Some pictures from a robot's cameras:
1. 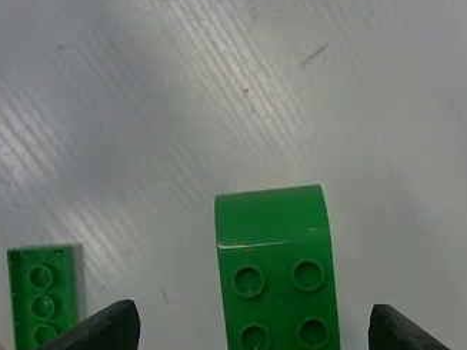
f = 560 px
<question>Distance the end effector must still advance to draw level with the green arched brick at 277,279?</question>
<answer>1.1 centimetres.</answer>
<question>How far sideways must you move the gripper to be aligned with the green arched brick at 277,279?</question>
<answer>0.7 centimetres right.</answer>
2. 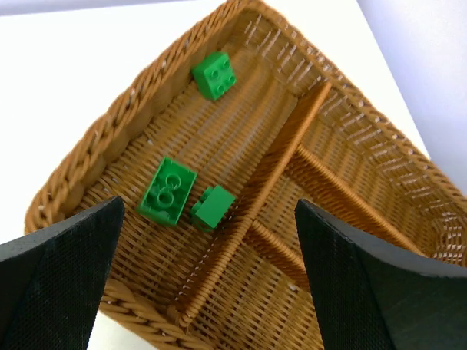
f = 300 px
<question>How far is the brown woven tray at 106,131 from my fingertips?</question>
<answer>9.6 centimetres.</answer>
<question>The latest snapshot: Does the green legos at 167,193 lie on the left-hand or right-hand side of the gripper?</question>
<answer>Left.</answer>
